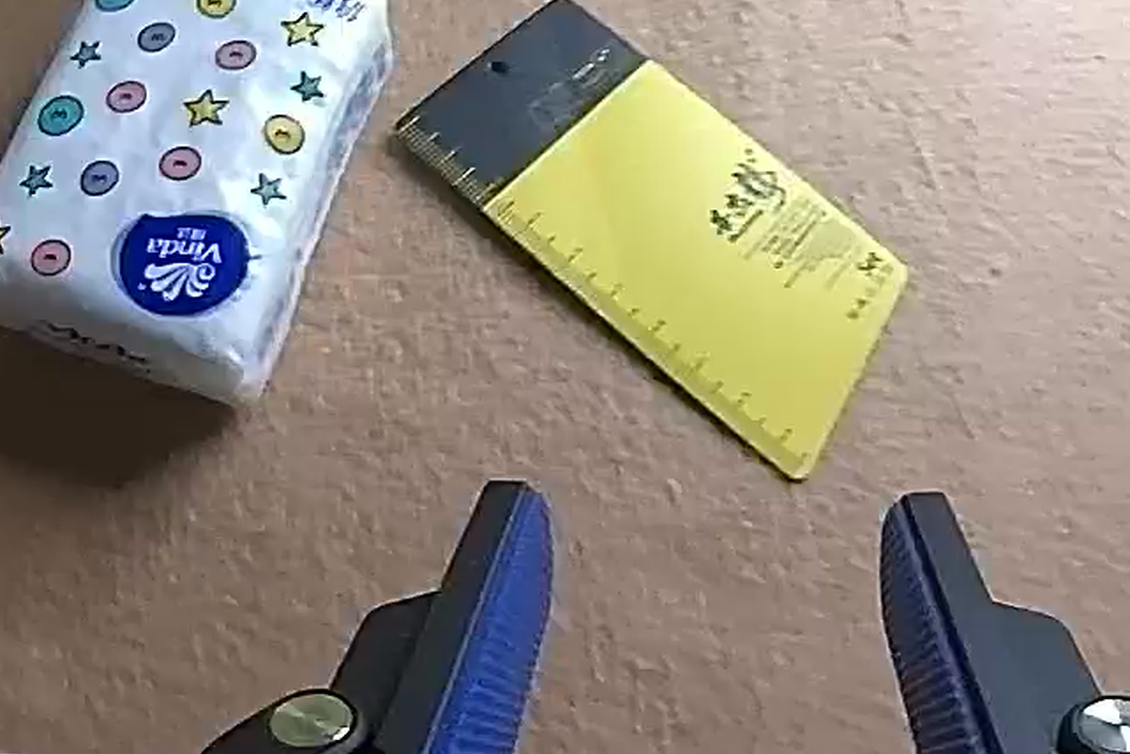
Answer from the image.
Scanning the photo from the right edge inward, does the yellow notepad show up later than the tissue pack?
no
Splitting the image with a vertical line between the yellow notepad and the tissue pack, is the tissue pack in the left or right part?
left
